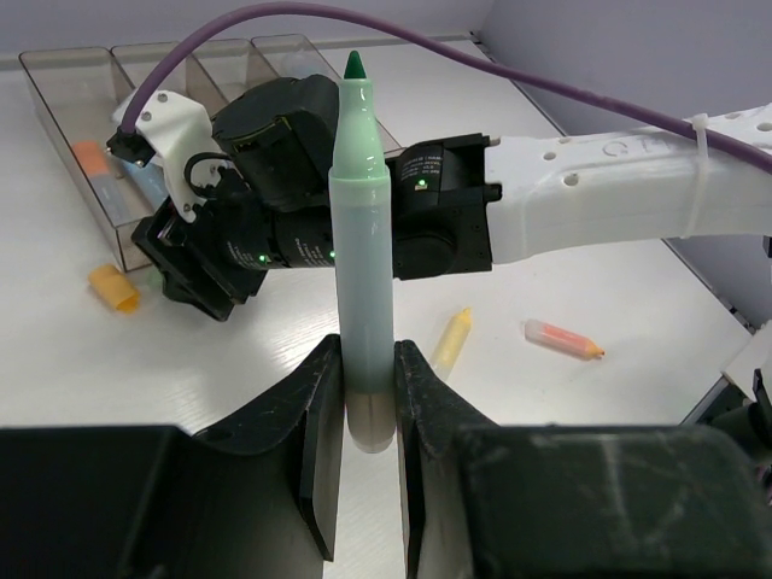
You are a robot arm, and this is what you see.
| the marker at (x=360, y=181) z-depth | 10.0 cm |
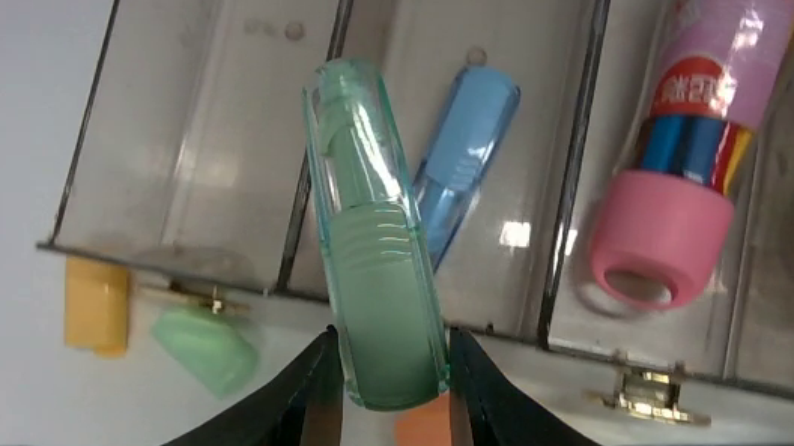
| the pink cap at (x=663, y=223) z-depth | 19.6 cm |
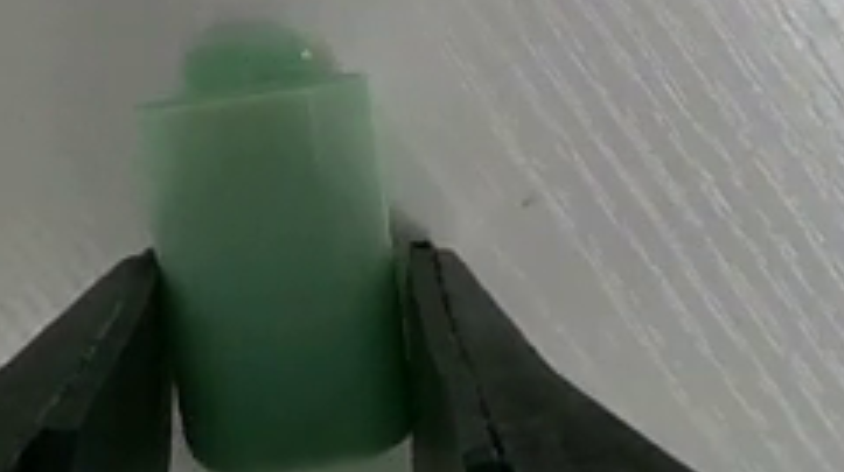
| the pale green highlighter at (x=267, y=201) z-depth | 13.6 cm |
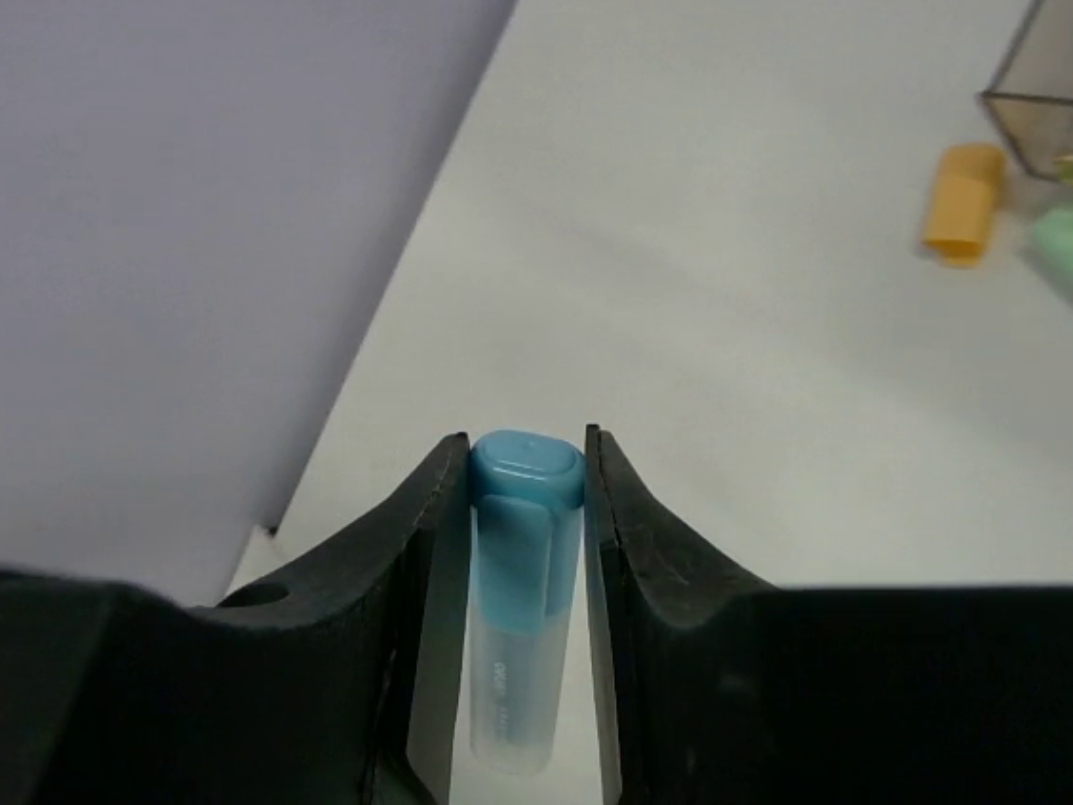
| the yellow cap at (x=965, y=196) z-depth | 28.3 cm |
